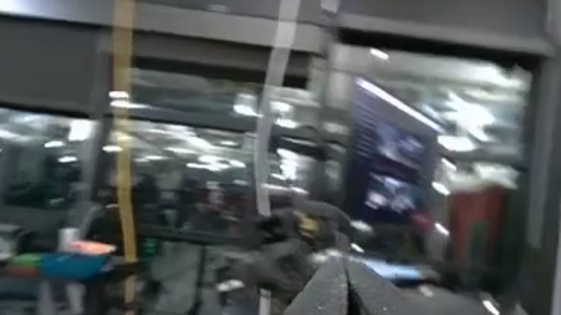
[request] distance from camera to the surface at (145,236) (m)? Leave out the unit.
[reply] 3.71
[request] Estimate depth: the surface at (352,128). Use m. Leave out the unit.
[reply] 1.15
[request] What distance is the surface at (513,253) from the camera at (m)? Leave out the unit.
[reply] 3.63
[request] Tell me the distance between the camera and the surface at (47,308). Use m. Leave out the unit.
[reply] 3.05
[request] What depth does the camera see the surface at (489,31) at (m)? Leave out the unit.
[reply] 3.22
[request] Checking: how far is the surface at (281,8) from my camera right now (m)? Leave out the unit.
[reply] 3.26
[request] How far does the surface at (12,30) lie from the point of view of this shot (m)? Leave out the unit.
[reply] 3.37
